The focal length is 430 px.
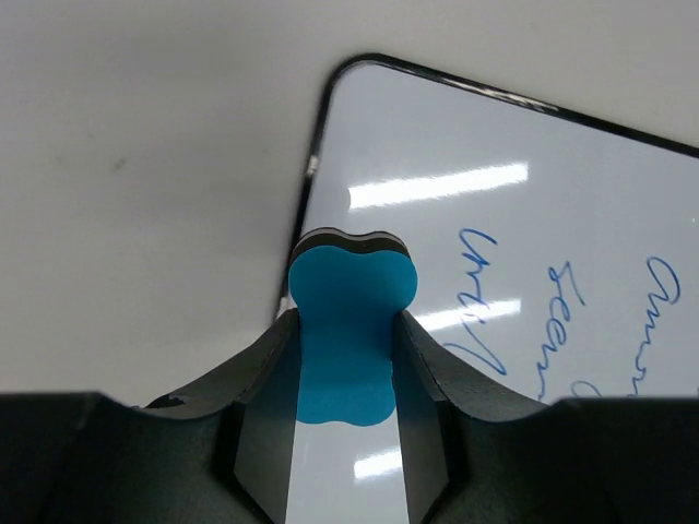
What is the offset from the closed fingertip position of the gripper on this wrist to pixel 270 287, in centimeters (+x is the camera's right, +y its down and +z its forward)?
(-4.5, -0.6, 9.7)

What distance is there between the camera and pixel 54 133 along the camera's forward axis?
21.7 centimetres

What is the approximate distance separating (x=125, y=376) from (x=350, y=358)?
0.573 ft

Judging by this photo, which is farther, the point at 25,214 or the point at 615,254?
the point at 615,254

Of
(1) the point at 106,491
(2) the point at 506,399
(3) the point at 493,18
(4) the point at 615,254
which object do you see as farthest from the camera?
(4) the point at 615,254

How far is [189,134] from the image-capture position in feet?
0.729

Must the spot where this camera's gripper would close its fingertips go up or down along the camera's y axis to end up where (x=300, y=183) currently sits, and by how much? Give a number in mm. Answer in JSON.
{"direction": "up", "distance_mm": 63}

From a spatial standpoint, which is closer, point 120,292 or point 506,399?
point 506,399

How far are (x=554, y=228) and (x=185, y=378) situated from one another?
237 mm

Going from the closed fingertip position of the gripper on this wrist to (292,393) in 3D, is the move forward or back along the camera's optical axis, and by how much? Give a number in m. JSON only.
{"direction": "back", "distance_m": 0.035}

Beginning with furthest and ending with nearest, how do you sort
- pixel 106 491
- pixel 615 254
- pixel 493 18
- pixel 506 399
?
pixel 615 254 → pixel 493 18 → pixel 506 399 → pixel 106 491

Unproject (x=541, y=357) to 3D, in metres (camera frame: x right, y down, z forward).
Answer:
(0.120, 0.056, 0.271)

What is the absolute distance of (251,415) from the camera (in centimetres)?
7.1

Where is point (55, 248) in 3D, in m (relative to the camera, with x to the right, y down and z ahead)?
(-0.161, -0.011, 0.230)

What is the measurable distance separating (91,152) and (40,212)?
0.043 meters

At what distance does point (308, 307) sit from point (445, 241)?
5.21 inches

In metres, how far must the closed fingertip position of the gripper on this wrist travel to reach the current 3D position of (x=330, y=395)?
0.028

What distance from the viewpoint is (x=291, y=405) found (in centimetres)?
11.4

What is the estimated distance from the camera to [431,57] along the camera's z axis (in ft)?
0.729

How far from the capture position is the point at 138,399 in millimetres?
257

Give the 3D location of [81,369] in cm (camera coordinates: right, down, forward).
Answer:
(-15.9, 5.9, 24.9)

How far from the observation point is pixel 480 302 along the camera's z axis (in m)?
0.258

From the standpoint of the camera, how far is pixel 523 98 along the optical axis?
0.230 metres

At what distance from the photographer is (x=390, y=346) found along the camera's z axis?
143mm

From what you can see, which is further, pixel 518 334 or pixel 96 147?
pixel 518 334

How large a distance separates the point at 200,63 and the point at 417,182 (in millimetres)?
128

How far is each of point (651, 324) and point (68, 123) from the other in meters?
0.356
